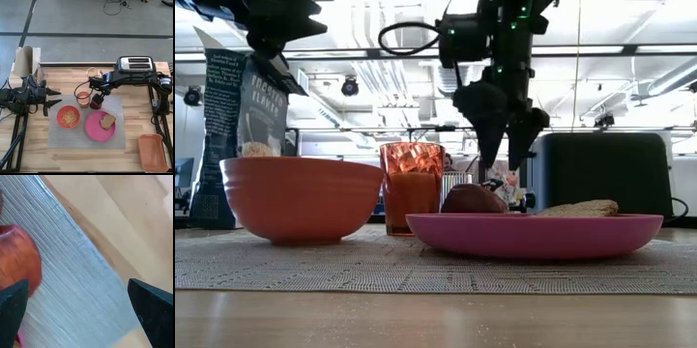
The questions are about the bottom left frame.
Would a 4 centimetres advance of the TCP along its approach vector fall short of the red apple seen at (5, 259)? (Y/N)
N.

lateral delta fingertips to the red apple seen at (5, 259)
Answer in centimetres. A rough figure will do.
Left by 6 centimetres.

